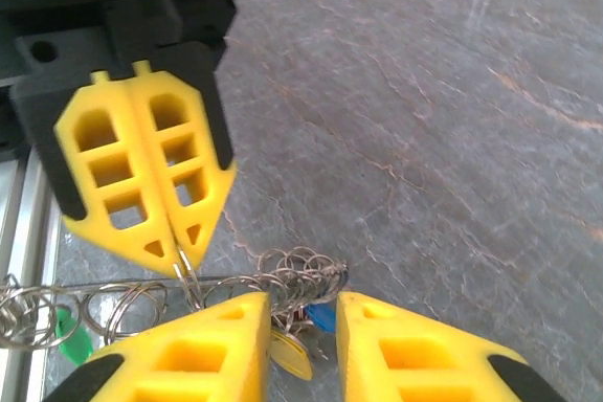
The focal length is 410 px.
1. If the gripper moves 200 mm in the direction it points, is it still short of the green tag at (77,349), or not? Return a boolean.
false
2. What direction, left or right, puts the gripper in line with the green tag at (77,349)?
left
